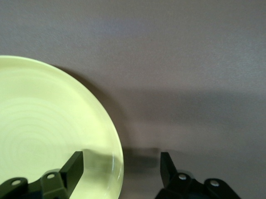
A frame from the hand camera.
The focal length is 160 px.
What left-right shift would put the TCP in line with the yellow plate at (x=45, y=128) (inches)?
The lateral shift required before the jaws line up with the yellow plate at (x=45, y=128) is 3 in left.
